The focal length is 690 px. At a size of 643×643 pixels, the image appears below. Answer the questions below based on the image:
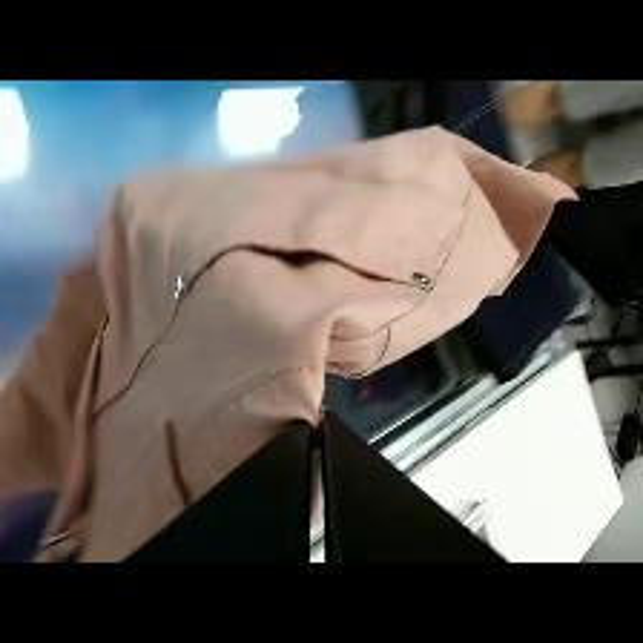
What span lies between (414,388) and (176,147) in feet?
1.26

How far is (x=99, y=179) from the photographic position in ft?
1.75

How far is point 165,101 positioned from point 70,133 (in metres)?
0.10

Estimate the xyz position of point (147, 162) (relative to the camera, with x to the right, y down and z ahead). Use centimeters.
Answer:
(-12.5, -14.1, 56.9)

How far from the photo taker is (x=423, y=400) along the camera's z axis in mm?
801

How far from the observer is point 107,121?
550mm

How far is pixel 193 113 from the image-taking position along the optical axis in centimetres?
61.2

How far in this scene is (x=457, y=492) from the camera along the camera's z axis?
79.5cm

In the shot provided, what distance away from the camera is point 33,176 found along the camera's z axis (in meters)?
0.50

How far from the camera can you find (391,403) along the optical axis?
763 millimetres

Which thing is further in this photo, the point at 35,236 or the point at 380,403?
the point at 380,403

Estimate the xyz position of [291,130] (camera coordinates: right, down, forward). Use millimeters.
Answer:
(-8, -202, 690)

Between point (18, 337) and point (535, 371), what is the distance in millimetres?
724

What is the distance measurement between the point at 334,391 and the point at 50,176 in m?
0.34

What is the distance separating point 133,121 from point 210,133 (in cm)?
7.9

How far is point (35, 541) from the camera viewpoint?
45.2cm

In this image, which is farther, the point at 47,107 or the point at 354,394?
the point at 354,394

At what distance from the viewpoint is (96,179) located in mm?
533

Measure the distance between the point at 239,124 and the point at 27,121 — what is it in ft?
0.68

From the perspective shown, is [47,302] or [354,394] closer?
[47,302]

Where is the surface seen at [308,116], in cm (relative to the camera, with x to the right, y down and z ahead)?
(0.9, -22.3, 71.0)
